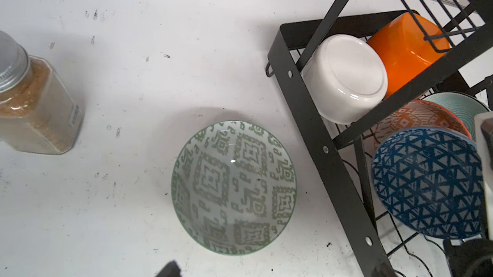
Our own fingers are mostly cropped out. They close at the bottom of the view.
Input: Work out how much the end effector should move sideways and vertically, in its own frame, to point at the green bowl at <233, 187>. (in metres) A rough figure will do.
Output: To line the gripper up with the green bowl at <233, 187> in its own frame, it should move 0.04 metres left and 0.10 metres down.
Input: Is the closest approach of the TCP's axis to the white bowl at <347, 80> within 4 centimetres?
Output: No.
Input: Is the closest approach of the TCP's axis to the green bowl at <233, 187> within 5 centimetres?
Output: No.
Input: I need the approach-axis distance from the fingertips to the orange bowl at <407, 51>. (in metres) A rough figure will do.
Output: The remaining forward travel before the fingers are even with the orange bowl at <407, 51> is 0.29 metres.
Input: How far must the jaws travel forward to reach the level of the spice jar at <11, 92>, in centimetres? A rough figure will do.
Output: To be level with the spice jar at <11, 92>, the gripper must still advance 11 centimetres.
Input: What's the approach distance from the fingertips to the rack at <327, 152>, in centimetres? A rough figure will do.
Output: Counting only the direction the gripper points, the rack at <327, 152> is ahead of the jaw tips by 20 centimetres.
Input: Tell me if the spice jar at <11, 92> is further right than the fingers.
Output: No.
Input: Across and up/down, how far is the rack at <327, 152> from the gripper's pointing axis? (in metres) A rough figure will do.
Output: In gripper coordinates, pointing the fingers straight at the rack at <327, 152> calls for a shift of 0.07 metres right and 0.08 metres down.
